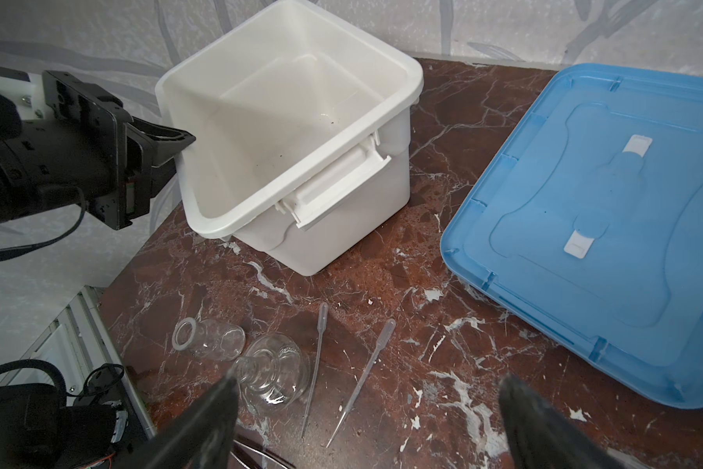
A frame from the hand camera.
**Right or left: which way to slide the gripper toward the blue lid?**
It's right for the blue lid.

